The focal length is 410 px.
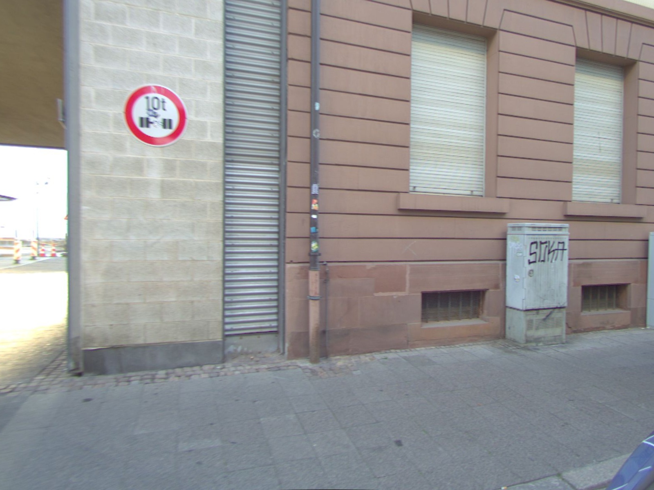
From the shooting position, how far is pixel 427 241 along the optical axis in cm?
504

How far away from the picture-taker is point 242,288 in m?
4.58

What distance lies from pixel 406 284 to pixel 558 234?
216cm

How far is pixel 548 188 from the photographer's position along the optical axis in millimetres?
5660

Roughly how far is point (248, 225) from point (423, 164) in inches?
94.4

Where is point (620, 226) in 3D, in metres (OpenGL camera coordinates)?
(4.45, 0.27, -6.13)

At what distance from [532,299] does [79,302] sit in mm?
5133

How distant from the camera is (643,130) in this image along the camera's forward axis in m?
6.25

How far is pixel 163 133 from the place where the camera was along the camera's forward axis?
4.01 m

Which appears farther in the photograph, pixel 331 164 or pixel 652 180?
pixel 652 180

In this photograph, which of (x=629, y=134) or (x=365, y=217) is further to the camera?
(x=629, y=134)

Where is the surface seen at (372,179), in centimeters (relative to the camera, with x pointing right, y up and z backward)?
(54, 75, -478)

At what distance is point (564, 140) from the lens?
18.7 ft

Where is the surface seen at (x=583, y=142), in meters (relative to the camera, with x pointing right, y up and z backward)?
(3.88, 1.50, -6.11)

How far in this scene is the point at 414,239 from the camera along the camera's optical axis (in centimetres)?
499

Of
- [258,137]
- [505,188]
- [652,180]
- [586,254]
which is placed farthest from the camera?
[652,180]

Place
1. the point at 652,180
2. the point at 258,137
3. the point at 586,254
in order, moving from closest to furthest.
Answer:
the point at 258,137 < the point at 586,254 < the point at 652,180

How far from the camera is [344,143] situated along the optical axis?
15.4 ft

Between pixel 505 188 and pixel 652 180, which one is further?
pixel 652 180

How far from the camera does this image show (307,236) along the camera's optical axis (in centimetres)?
457

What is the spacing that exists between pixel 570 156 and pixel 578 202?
646mm

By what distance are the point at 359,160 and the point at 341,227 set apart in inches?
31.3

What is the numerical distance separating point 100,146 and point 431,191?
3.86m
